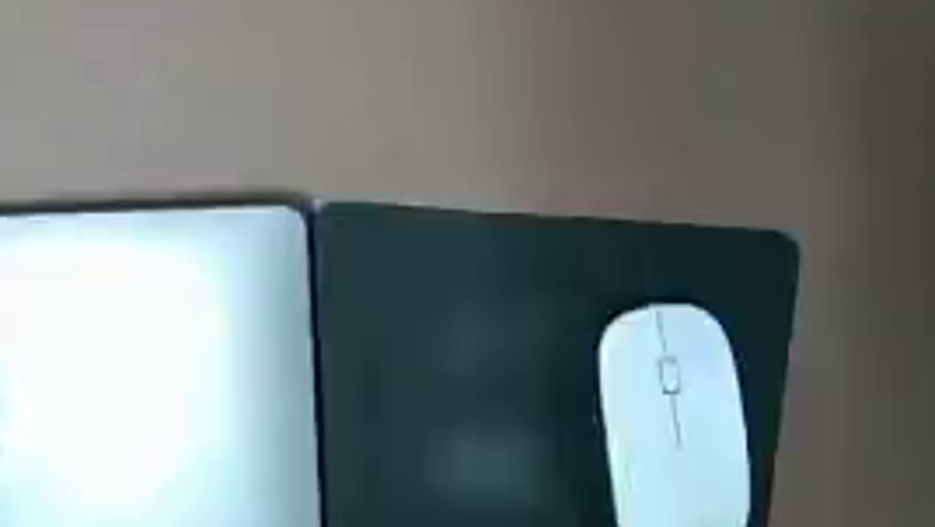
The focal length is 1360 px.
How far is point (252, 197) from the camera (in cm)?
58.4
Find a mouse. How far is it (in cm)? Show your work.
Position in the image: (675, 431)
Edge pixels: (609, 438), (743, 421)
Apparent span = sqrt((743 - 609)^2 + (438 - 421)^2) = 135 px
Actual span: about 5.6 cm
Depth = focal length * actual span / apparent span = 1360 * 5.6 / 135 = 56.4 cm
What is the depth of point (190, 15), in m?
0.57
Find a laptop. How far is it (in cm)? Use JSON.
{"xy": [33, 427], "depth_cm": 59.1}
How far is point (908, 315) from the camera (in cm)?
58.1
